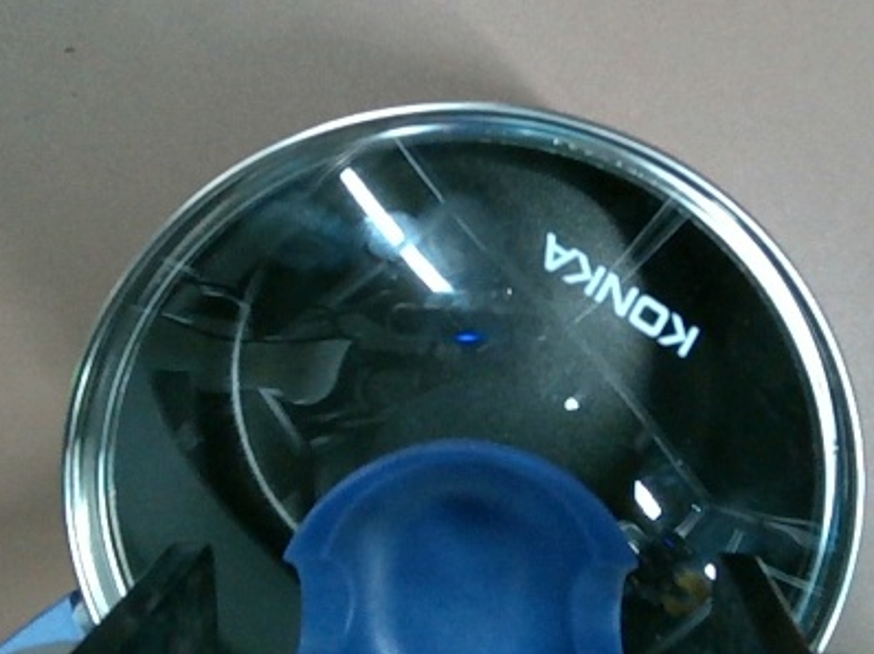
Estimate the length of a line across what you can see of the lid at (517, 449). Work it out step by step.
True span ≈ 16.8 cm
Edge pixels: (66, 449), (857, 449)
Apparent span = 857 - 66 = 791 px
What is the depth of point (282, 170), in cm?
17.0
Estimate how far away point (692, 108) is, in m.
0.255
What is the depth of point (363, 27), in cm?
24.8
